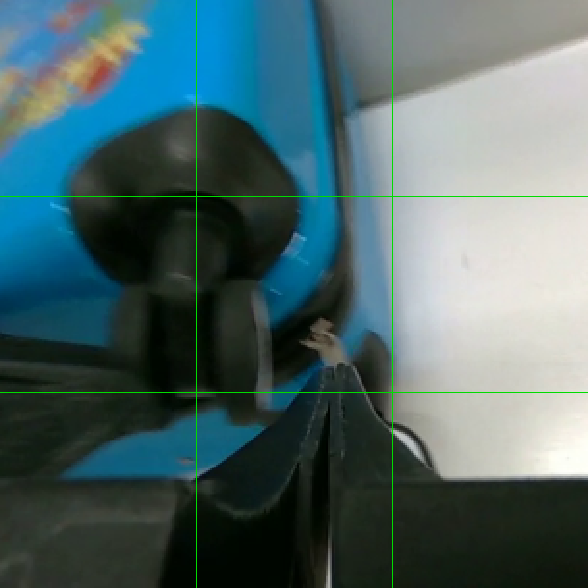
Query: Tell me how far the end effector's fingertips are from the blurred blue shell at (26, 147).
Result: 20.1cm
